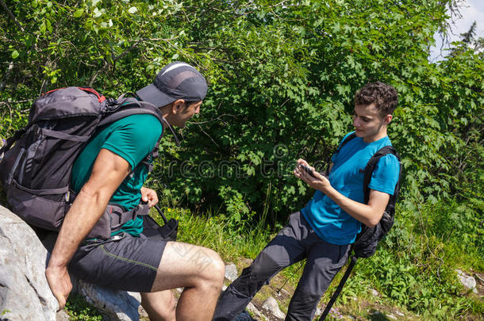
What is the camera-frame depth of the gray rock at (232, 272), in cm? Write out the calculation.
Edge pixels: (231, 262), (231, 281)
Actual size parallel to the image plane ≈ 20.6 cm
Size in the image = 281 − 262 = 19 px
Focal length ≈ 400 px
Distance = focal length × actual size ÷ size in the image = 400 × 20.6 ÷ 19 = 433.7 cm
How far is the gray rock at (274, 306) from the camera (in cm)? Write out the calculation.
Edge pixels: (263, 301), (284, 317)
Actual size parallel to the image plane ≈ 25.7 cm
Size in the image = √((284 − 263)² + (317 − 301)²) = 26 px
Distance = focal length × actual size ÷ size in the image = 400 × 25.7 ÷ 26 = 395.4 cm
